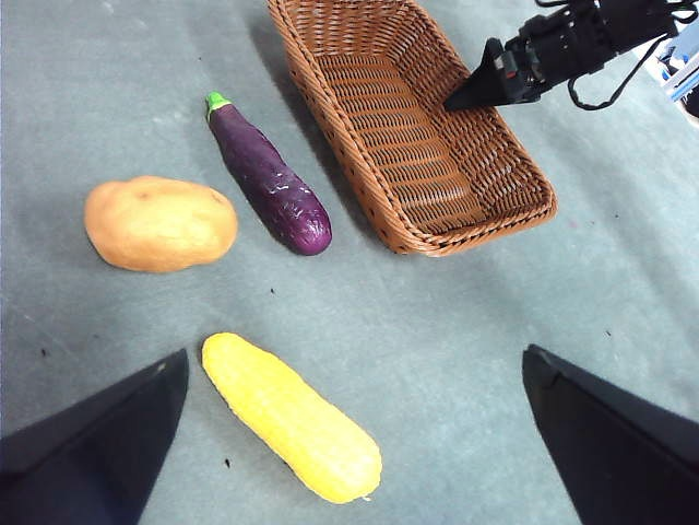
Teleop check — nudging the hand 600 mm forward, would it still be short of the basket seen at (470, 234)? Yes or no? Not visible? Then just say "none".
no

